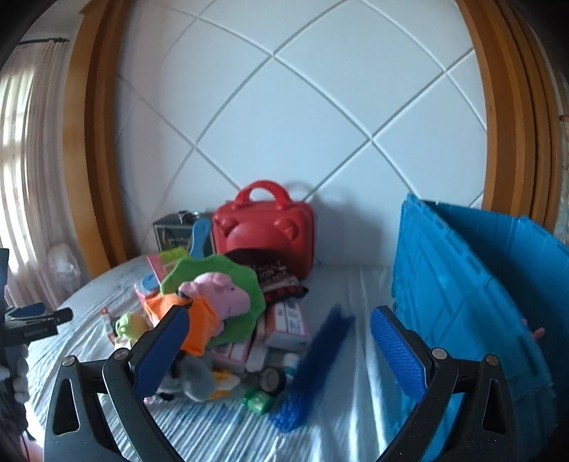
> Taking depth into account, what's the distance between the green cushion at (245, 280) and the red toy case at (265, 231) (metres)?
0.162 m
> Taking depth into account, what's the distance between the white padded headboard at (302, 117) and the blue comb-like brush at (313, 370) (metres)?
0.668 m
> Taking depth into account, what's the distance between the orange dress at (202, 323) and the spot at (386, 286) (metres)?
0.536 m
> Taking depth into account, what's the distance between the spot at (398, 132) and the spot at (175, 400) (metres)?
0.891 m
